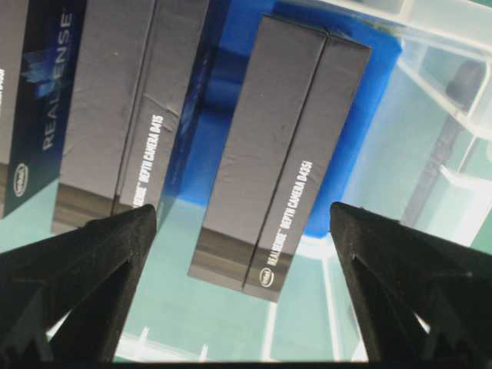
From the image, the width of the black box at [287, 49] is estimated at 3.0 centimetres.
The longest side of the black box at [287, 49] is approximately 14.4 centimetres.
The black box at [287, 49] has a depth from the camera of 23.0 centimetres.
